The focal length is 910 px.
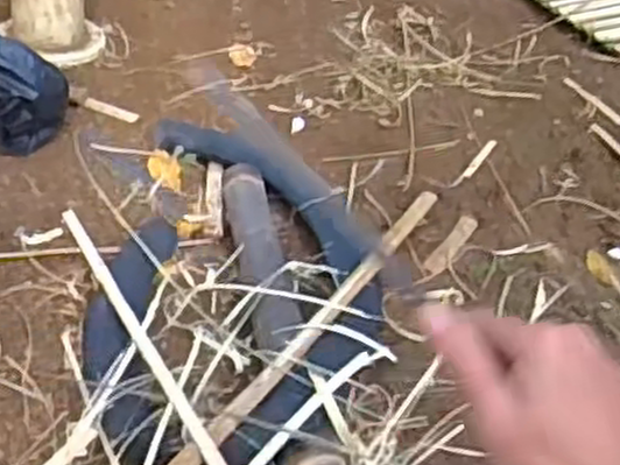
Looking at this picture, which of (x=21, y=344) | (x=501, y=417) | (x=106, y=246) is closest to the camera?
(x=501, y=417)

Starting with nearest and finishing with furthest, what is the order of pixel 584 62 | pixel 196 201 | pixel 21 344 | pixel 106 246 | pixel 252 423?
pixel 252 423 < pixel 21 344 < pixel 106 246 < pixel 196 201 < pixel 584 62

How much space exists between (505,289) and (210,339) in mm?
426

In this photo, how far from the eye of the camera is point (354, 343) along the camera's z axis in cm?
104.5

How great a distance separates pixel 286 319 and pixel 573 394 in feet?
2.286

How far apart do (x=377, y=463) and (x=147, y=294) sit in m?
0.337

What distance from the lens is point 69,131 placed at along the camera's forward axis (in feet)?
4.625

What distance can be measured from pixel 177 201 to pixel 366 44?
1.990 ft

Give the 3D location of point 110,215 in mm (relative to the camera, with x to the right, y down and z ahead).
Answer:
(-278, -25, 1259)

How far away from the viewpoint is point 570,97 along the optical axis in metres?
1.671

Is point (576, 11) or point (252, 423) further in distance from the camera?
point (576, 11)

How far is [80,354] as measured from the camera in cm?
105.8

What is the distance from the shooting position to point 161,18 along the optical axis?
1.786 metres

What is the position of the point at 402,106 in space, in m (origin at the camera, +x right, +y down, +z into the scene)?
(0.163, -0.223, 1.598)

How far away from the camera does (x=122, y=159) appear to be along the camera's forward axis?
1375 millimetres

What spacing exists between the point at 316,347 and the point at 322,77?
722mm

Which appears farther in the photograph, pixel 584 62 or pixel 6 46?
pixel 584 62

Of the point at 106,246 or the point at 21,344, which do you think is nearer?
the point at 21,344

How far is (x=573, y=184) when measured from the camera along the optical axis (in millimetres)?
1482

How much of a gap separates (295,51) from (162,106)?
1.072 ft

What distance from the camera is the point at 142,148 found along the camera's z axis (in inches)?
55.29

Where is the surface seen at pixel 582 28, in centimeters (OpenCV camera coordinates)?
(56.5, -42.5, 187.5)

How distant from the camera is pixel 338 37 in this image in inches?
69.77
